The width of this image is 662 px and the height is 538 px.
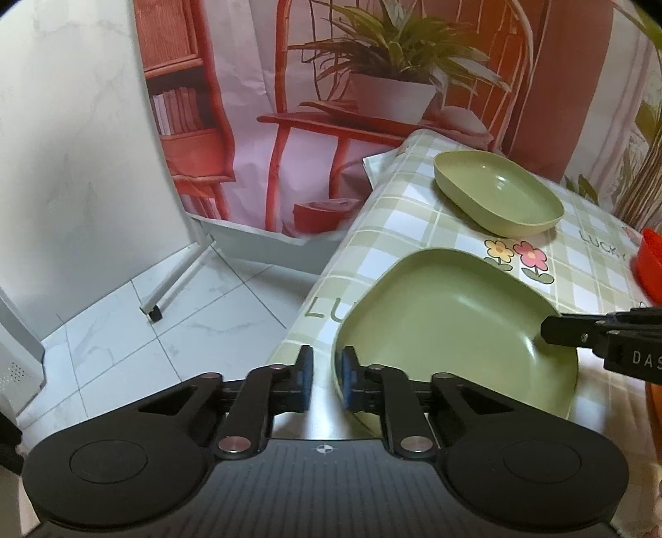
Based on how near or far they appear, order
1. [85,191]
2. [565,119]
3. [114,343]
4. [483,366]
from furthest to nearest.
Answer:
[114,343] → [85,191] → [565,119] → [483,366]

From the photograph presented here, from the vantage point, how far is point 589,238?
0.293m

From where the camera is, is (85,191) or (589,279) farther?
(85,191)

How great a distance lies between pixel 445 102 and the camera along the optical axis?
1.368ft

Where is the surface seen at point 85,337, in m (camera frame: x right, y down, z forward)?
(-0.772, 0.187, 0.756)

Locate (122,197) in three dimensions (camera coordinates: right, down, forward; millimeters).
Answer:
(-590, -236, 733)

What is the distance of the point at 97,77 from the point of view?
1.573ft

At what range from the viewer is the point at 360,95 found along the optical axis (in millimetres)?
460

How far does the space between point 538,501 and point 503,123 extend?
1.757 ft

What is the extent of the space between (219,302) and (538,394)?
2.682 ft

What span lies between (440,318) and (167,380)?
73.4 centimetres

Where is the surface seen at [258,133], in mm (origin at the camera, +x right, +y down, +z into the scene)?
(-138, -299, 575)

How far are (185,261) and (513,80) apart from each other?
92.3cm

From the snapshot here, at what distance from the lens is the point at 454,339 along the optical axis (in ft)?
0.575

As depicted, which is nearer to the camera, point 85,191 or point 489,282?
point 489,282

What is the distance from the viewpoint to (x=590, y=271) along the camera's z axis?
0.253 m

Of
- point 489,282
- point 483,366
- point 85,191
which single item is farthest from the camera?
point 85,191

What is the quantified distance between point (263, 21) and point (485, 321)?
1.754 ft

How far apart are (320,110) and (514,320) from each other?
1.616 feet

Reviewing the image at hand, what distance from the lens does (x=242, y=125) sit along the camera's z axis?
0.564 m

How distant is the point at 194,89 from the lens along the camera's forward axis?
0.498m

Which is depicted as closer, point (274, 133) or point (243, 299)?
point (274, 133)

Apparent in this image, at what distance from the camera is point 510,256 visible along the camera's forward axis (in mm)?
261
